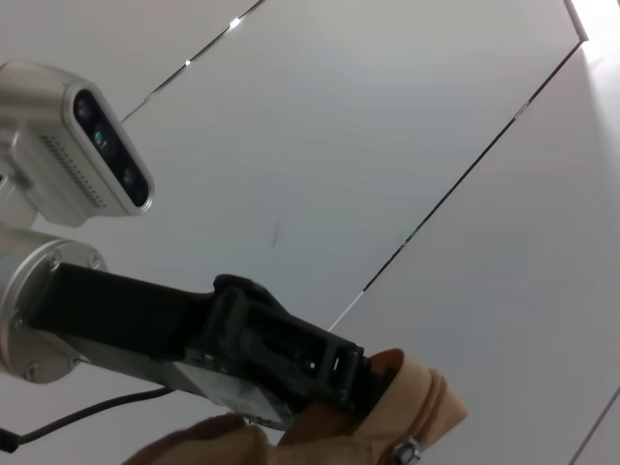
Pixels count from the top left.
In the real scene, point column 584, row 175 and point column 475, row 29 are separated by 285 millimetres, point to point.
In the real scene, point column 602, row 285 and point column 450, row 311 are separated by 176 millimetres, point to point.
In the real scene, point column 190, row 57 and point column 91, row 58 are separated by 110 millimetres, point to point.
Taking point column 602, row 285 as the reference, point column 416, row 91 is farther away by 210 millimetres.
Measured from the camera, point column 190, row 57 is 691 millimetres away.
